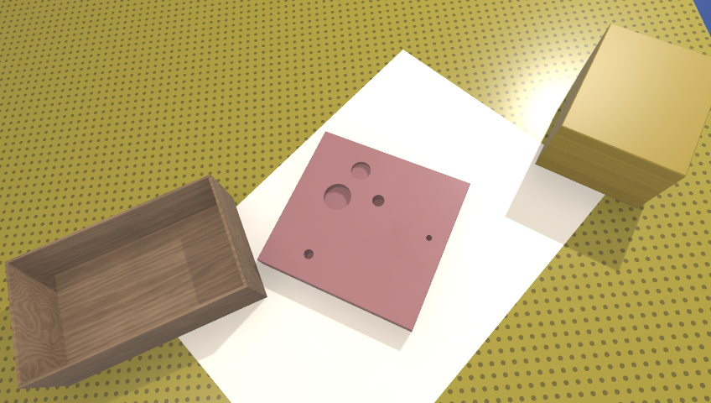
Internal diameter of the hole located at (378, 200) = 1 centimeter
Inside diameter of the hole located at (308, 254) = 1 centimeter
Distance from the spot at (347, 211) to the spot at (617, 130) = 23 centimeters
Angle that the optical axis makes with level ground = 68°
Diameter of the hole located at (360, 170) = 2 centimeters
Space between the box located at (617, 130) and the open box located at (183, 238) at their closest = 28 centimeters
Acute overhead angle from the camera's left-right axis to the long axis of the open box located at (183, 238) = 23°
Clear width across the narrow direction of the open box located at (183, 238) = 10 centimeters
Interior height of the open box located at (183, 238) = 5 centimeters
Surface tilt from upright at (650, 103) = 90°
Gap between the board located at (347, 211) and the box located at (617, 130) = 7 centimeters
